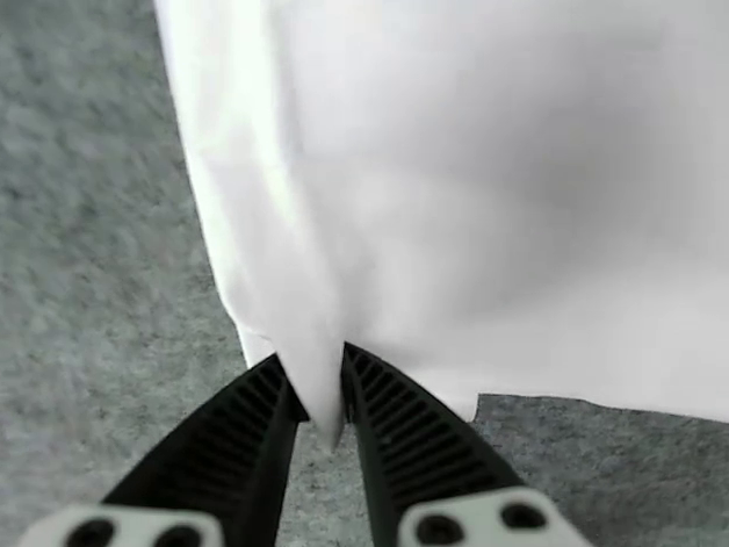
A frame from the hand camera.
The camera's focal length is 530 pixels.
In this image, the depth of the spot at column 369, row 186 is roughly 0.11 m.
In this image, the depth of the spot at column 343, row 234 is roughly 0.12 m.
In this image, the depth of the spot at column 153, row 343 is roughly 0.14 m.
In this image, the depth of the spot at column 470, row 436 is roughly 0.09 m.
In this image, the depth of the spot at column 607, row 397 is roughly 0.15 m.
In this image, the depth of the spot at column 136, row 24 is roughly 0.10 m.
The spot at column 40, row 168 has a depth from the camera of 0.11 m.
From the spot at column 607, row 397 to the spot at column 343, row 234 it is 0.09 m.
